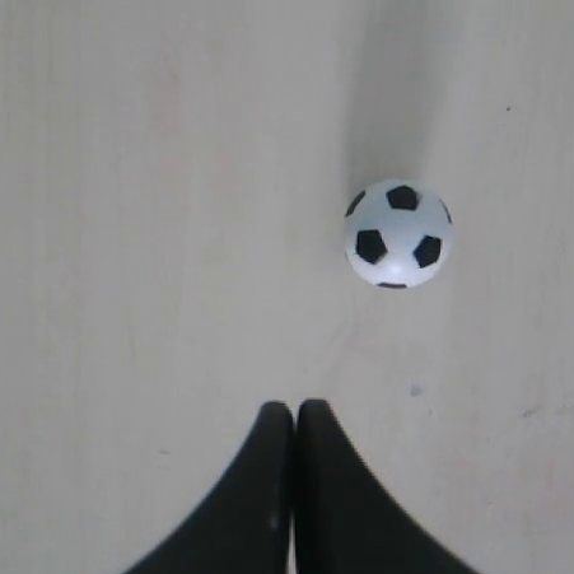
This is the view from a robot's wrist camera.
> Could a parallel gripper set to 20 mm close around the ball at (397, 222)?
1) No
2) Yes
1)
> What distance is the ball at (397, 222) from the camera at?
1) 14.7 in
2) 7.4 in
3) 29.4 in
2)
